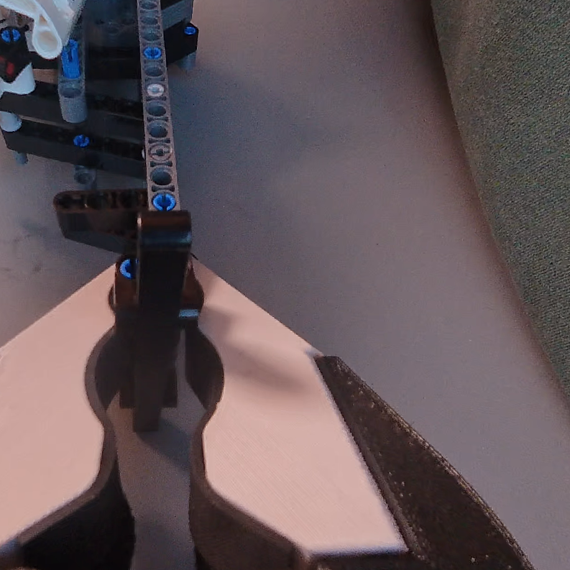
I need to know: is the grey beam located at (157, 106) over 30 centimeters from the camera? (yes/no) no
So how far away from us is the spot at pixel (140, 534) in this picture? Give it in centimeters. That's 14.0 centimeters.
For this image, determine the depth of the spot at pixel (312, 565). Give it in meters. 0.063 meters from the camera.
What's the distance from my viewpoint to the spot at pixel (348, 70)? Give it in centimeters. Around 26.4 centimeters.
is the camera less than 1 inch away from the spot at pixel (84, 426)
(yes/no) no
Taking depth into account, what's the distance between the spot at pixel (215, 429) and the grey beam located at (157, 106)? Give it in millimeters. Somewhere around 91 millimeters.
